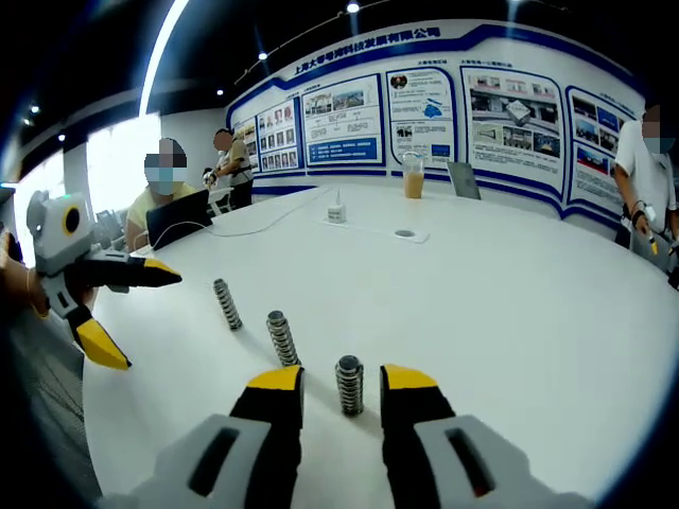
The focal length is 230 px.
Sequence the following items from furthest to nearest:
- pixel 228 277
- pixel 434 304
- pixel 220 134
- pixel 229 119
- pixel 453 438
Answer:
pixel 229 119 > pixel 220 134 > pixel 228 277 > pixel 434 304 > pixel 453 438

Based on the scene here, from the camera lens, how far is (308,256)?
36.8cm

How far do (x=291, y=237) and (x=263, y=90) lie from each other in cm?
372.5

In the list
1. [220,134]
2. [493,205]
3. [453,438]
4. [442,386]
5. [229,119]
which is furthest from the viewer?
[229,119]

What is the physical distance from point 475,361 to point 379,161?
234.2 cm

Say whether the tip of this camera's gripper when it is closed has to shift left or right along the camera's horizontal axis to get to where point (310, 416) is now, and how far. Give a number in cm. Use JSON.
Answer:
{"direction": "left", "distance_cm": 2.7}

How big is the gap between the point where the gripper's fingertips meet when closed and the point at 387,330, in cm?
8.9

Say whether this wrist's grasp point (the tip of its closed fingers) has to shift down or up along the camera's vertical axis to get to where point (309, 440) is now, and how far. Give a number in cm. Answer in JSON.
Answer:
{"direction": "down", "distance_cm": 5.6}

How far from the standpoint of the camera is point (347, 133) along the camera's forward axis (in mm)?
2237

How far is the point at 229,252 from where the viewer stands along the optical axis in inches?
15.93

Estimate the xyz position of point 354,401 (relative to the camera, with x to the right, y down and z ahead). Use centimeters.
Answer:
(0.7, 8.6, 11.9)

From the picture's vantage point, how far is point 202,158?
11.636 feet

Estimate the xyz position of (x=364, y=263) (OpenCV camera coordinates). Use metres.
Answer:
(0.032, 0.002, 0.333)

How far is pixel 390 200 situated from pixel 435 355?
645mm

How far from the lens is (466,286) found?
10.14 inches

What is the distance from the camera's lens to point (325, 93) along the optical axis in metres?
2.146

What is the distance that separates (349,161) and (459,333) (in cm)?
253.1

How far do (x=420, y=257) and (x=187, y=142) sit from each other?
16.103ft

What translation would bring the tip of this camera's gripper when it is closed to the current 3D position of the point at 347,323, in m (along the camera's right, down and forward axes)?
(0.000, 0.000, 0.093)

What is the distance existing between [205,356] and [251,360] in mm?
52

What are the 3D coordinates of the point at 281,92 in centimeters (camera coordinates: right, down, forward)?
(-90.6, -250.1, 249.8)

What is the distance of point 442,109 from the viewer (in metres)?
1.516

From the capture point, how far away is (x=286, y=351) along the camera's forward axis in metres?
0.156

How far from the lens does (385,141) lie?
6.651 feet

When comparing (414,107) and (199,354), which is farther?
(414,107)

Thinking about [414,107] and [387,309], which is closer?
[387,309]

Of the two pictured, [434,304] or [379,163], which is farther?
[379,163]
